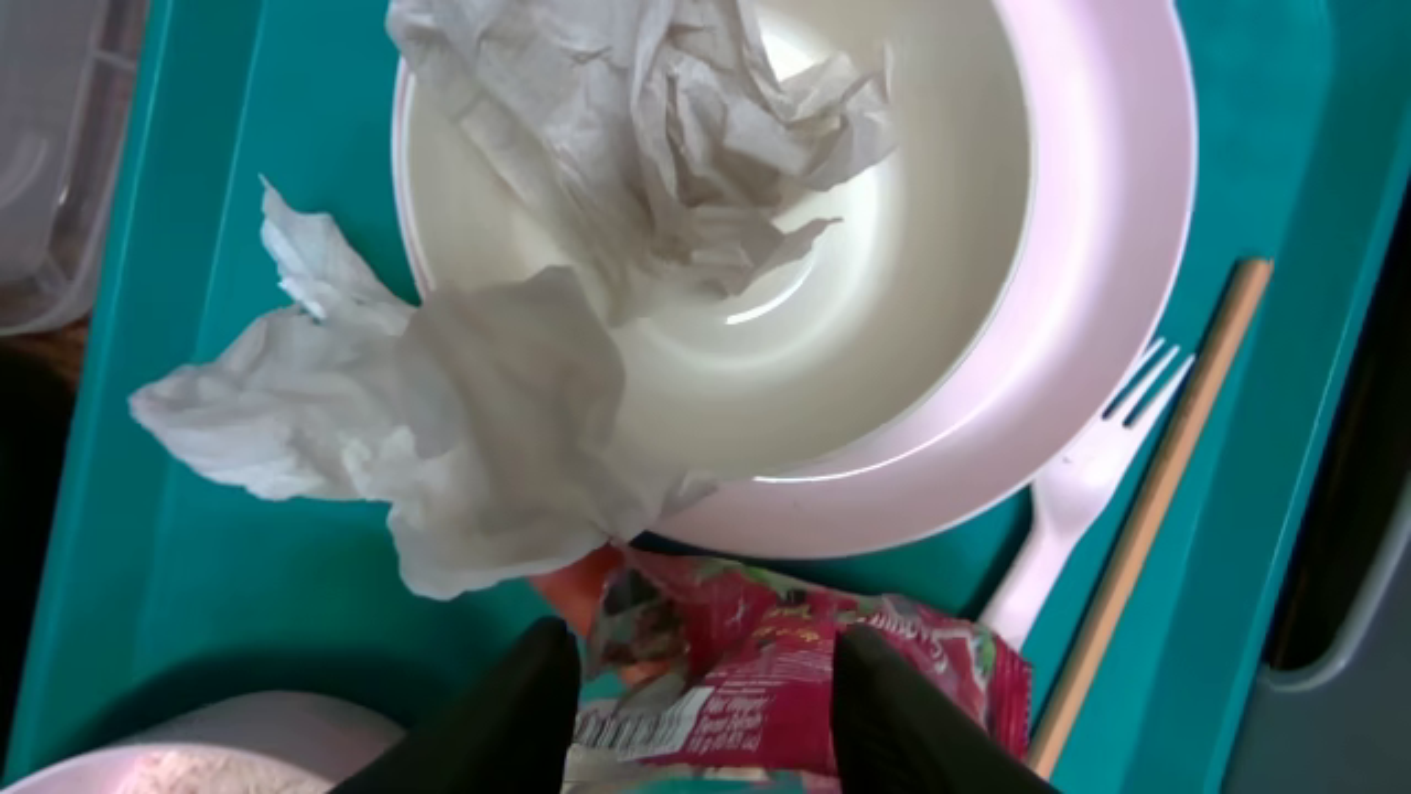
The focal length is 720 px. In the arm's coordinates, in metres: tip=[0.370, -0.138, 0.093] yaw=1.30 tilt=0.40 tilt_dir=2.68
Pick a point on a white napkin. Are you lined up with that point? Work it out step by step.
White napkin: at (620, 100)
Going straight down, the gripper lands at: (676, 518)
Gap right in the image ≈ -0.012 m
Gap up in the image ≈ 0.083 m
Image right, in the arm's axes = (cos(yaw), sin(yaw)) = (cos(1.30), sin(1.30)) = (0.267, 0.964)
Image up, in the arm's axes = (-sin(yaw), cos(yaw)) = (-0.964, 0.267)
Move = gap right × image right + gap up × image up = -0.012 × (0.267, 0.964) + 0.083 × (-0.964, 0.267) = (-0.083, 0.011) m
Goal = tip + move = (0.370, -0.138) + (-0.083, 0.011) = (0.287, -0.127) m
Length of the move = √((-0.083)² + 0.011²) = 0.084 m
Lined up (within 0.02 m)? 0.084 ≥ 0.02, so no
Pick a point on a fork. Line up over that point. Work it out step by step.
Fork: at (1081, 477)
Going straight down, the gripper lands at: (676, 518)
Gap right in the image ≈ 0.107 m
Gap up in the image ≈ 0.009 m
Image right, in the arm's axes = (cos(yaw), sin(yaw)) = (cos(1.30), sin(1.30)) = (0.267, 0.964)
Image up, in the arm's axes = (-sin(yaw), cos(yaw)) = (-0.964, 0.267)
Move = gap right × image right + gap up × image up = 0.107 × (0.267, 0.964) + 0.009 × (-0.964, 0.267) = (0.020, 0.106) m
Goal = tip + move = (0.370, -0.138) + (0.020, 0.106) = (0.390, -0.032) m
Length of the move = √(0.020² + 0.106²) = 0.108 m
Lined up before the move (within 0.02 m)? 0.108 ≥ 0.02, so no
